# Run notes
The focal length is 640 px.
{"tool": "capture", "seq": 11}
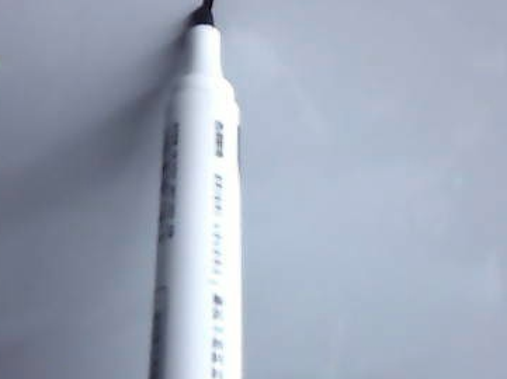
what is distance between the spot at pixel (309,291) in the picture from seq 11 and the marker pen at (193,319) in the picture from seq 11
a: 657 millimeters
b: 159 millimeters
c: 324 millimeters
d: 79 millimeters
d
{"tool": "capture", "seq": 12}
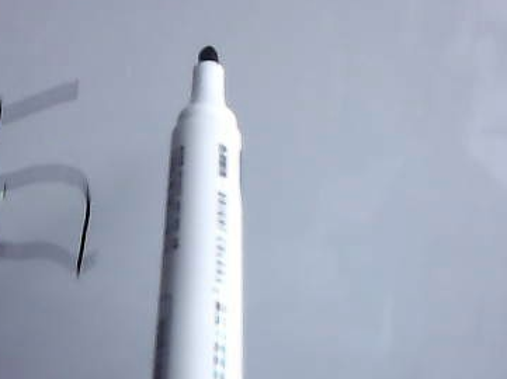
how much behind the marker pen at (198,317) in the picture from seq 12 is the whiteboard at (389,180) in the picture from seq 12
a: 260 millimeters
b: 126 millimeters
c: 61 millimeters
a
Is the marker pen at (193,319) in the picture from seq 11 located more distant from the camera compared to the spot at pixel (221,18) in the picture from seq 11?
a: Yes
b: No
b
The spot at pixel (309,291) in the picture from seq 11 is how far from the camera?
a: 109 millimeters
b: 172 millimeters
b
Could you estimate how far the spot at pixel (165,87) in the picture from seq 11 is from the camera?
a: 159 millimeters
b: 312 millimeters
a
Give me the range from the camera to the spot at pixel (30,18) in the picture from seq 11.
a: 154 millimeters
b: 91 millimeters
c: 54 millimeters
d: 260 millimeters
a
